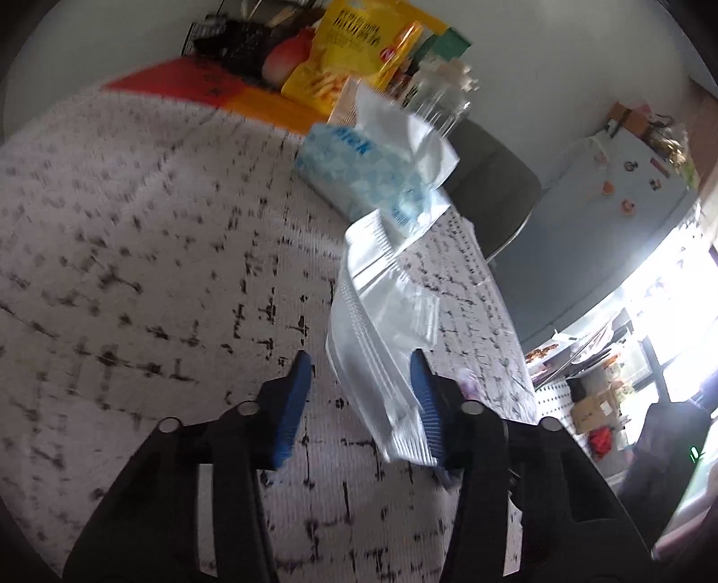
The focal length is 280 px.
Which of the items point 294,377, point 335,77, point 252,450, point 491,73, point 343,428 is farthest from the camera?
point 491,73

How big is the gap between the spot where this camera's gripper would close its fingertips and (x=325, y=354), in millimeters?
31

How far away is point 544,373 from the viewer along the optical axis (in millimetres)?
1393

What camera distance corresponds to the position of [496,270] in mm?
1155

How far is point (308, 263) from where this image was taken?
7.53 inches

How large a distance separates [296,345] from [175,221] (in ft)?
0.376

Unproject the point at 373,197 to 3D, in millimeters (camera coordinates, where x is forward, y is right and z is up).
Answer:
(223, 13, 75)

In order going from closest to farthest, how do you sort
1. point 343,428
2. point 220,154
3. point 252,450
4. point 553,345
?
1. point 252,450
2. point 343,428
3. point 220,154
4. point 553,345

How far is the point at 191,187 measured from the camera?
173 millimetres

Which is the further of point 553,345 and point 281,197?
point 553,345

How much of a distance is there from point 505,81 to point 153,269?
101.0cm

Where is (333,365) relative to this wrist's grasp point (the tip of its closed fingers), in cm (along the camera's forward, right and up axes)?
(1.9, -1.4, -0.8)

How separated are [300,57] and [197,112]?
25.6 cm

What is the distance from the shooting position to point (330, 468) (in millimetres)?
115

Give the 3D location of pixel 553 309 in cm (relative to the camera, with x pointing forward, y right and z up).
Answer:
(87.7, 76.1, -8.5)

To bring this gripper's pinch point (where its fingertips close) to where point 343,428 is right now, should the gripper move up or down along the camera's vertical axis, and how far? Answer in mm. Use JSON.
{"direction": "down", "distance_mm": 40}

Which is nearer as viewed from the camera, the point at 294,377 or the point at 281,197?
the point at 294,377

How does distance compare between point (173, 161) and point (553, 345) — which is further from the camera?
point (553, 345)

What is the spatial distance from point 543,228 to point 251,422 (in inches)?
48.71

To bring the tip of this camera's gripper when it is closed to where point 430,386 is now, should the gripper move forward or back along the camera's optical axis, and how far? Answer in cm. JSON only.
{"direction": "back", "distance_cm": 4.0}

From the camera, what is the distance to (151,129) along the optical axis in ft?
0.605

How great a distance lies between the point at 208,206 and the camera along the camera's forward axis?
0.173 m

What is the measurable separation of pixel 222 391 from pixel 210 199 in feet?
0.455

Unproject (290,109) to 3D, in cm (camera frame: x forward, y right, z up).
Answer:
(37.1, -11.0, 28.8)

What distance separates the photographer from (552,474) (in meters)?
0.045

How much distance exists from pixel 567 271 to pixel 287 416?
44.55 inches

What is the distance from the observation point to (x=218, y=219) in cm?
17.1
